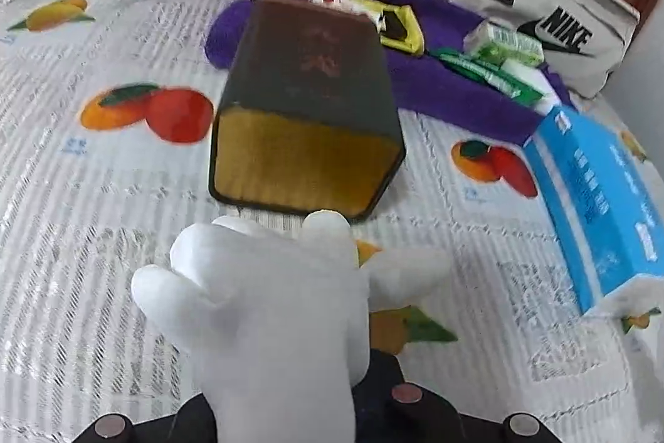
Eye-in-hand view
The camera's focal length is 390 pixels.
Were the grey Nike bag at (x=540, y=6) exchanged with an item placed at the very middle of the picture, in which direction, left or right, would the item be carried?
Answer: right
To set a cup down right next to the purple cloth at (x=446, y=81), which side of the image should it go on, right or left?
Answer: right
